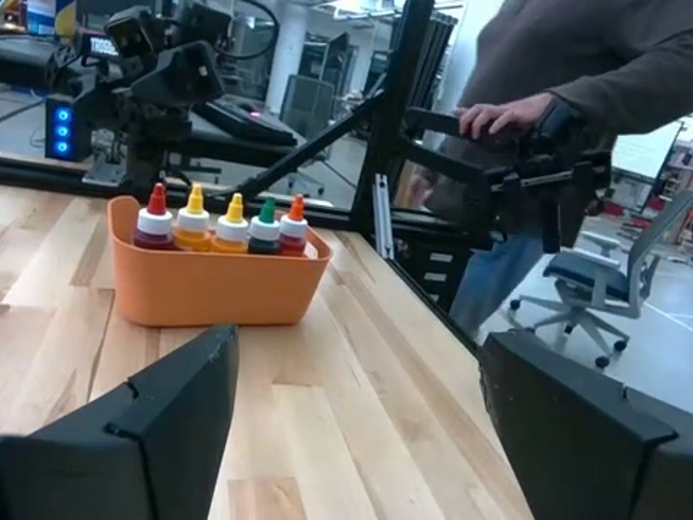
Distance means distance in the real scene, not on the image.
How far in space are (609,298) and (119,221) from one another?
2.062m

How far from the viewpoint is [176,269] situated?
39.5 centimetres

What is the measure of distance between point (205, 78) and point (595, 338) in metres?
2.259

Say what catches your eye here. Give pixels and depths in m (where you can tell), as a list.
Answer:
- standing person (607, 65)
- grey office chair (579, 270): 2.023 m

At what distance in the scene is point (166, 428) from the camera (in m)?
0.064

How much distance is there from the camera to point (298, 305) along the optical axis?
1.533 feet

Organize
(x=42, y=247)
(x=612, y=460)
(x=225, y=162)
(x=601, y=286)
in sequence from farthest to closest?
(x=601, y=286) → (x=225, y=162) → (x=42, y=247) → (x=612, y=460)

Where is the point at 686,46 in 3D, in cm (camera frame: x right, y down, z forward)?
(54.5, -34.3, 77.8)

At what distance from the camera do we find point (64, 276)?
1.494 ft

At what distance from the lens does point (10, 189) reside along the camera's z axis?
58.9cm

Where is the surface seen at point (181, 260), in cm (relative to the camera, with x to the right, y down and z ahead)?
(-14.1, 0.1, 39.1)

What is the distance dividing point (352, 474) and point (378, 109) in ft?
1.891

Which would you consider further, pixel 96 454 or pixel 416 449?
pixel 416 449

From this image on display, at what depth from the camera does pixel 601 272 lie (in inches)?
78.28

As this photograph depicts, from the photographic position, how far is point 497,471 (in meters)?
0.369

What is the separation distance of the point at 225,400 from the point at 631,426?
6.8cm

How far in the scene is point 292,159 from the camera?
769mm

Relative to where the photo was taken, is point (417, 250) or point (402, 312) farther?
point (417, 250)
